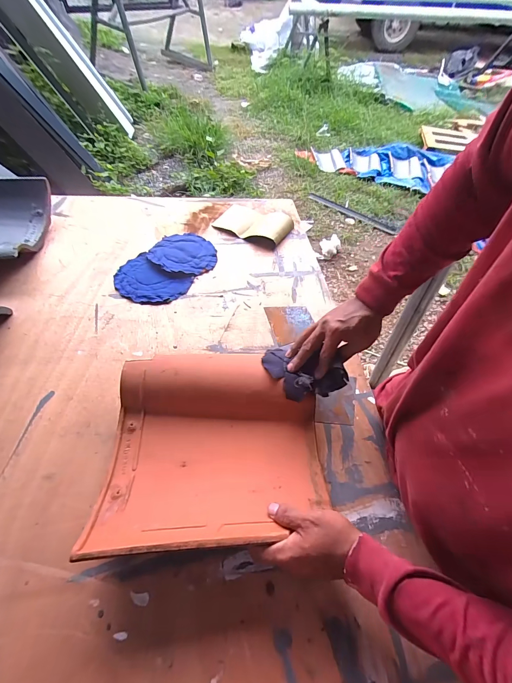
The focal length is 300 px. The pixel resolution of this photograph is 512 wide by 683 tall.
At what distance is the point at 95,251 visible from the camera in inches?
29.12

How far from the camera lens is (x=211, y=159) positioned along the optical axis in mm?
2440

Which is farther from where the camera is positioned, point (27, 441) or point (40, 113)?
point (40, 113)

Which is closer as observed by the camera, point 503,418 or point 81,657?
point 503,418

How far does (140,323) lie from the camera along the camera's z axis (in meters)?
0.630

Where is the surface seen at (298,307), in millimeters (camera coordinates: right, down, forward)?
(98, -78, 693)

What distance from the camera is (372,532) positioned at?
1.425 ft

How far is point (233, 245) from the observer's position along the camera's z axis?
810mm

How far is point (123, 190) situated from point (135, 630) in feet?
8.259

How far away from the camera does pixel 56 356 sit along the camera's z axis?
22.45 inches

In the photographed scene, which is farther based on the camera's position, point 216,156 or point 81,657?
point 216,156

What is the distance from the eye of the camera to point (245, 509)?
0.405 meters

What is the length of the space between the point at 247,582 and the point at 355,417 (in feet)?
0.973

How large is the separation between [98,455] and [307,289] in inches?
21.46

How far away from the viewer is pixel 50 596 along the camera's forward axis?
0.371 m

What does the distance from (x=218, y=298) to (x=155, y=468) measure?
0.382 m

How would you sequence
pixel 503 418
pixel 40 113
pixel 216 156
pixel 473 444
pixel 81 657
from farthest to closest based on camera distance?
pixel 216 156
pixel 40 113
pixel 81 657
pixel 473 444
pixel 503 418

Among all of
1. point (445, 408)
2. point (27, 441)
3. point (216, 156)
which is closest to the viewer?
point (445, 408)

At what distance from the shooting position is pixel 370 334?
46.3 centimetres

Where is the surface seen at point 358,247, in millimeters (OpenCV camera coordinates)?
(706, -643, 2074)

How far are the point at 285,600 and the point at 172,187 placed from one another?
2.612 meters

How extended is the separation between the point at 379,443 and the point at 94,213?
35.36 inches

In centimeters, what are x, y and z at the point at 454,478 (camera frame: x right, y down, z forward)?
(18.7, 12.9, 28.5)
